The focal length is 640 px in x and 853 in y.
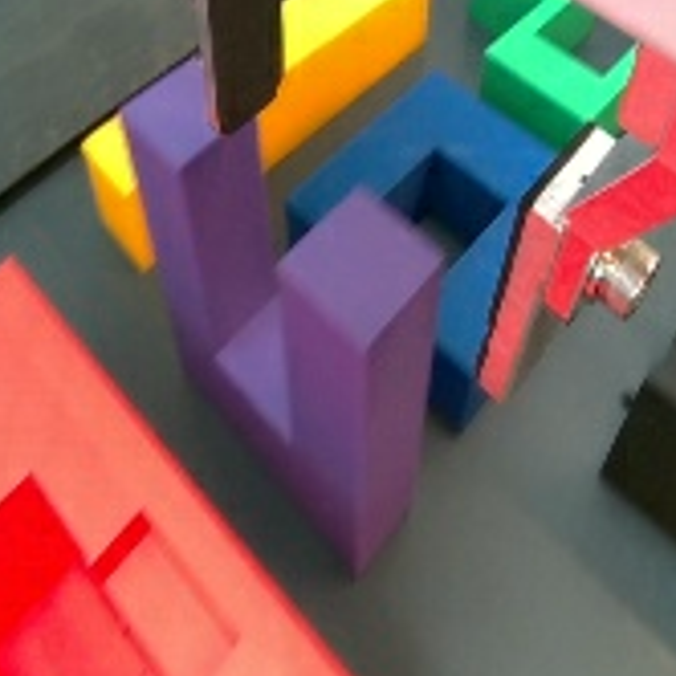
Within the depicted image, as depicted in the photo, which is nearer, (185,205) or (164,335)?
(185,205)

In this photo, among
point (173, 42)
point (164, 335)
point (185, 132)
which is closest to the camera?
point (185, 132)

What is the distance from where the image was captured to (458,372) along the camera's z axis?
0.763 feet

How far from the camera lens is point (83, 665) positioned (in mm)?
200

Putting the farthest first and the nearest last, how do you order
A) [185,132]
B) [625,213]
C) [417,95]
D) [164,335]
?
1. [417,95]
2. [164,335]
3. [185,132]
4. [625,213]

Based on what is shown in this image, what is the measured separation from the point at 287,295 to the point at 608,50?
297 millimetres

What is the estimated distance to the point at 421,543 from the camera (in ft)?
0.754

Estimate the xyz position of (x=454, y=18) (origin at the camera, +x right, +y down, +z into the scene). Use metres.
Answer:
(0.071, -0.146, 0.390)

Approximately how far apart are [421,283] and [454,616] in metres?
0.103

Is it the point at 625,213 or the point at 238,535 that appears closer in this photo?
the point at 625,213

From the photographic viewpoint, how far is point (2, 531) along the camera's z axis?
0.601 feet

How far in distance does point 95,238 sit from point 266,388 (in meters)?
0.134

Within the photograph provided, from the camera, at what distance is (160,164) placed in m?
0.183

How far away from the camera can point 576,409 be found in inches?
10.10

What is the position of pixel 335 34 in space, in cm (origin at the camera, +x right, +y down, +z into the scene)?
(-0.1, -11.4, 31.9)

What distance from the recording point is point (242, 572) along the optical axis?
0.552 ft

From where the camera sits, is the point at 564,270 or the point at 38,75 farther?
the point at 38,75

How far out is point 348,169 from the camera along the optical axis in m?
0.280

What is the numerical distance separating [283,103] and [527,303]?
0.700ft

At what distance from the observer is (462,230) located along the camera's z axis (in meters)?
0.298

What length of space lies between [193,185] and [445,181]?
143mm

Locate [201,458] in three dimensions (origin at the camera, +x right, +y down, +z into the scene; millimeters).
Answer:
(-53, 35, 246)

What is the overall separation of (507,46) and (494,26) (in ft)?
0.207
